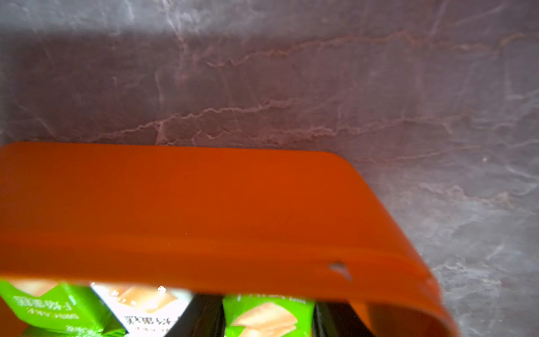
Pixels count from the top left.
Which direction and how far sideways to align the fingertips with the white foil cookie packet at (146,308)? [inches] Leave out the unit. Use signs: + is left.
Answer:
+2.1
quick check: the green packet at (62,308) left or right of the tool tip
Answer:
left
